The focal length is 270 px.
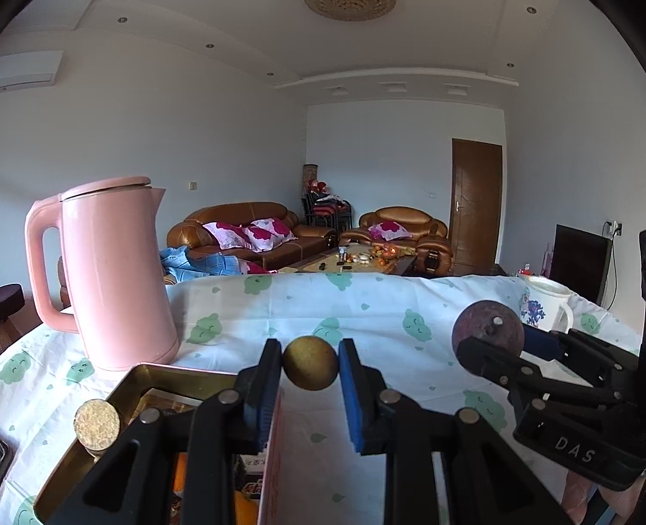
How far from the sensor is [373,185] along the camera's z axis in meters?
4.335

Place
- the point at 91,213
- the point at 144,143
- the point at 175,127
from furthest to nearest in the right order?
the point at 175,127, the point at 144,143, the point at 91,213

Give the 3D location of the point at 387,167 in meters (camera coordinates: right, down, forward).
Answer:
(1.095, -1.609, 4.176)

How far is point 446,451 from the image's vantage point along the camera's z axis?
0.059 m

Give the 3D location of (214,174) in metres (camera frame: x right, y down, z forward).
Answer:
(-1.295, -1.081, 2.870)

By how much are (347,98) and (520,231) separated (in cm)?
355.5

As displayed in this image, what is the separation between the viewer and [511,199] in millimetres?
3274

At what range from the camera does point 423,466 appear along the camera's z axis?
4.7cm

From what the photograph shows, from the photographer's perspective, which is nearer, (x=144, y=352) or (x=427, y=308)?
(x=144, y=352)

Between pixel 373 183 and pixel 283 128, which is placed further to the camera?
pixel 373 183

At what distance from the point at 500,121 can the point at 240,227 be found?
14.358ft

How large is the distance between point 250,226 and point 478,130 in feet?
12.766

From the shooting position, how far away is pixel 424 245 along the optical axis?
3248mm

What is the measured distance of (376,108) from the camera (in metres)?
4.019

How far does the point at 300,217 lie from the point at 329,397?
4.377 m

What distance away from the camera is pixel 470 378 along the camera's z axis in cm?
26.4

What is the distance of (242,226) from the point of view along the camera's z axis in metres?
2.871

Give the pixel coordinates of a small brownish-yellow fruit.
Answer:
(310,363)

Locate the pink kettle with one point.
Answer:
[114, 278]
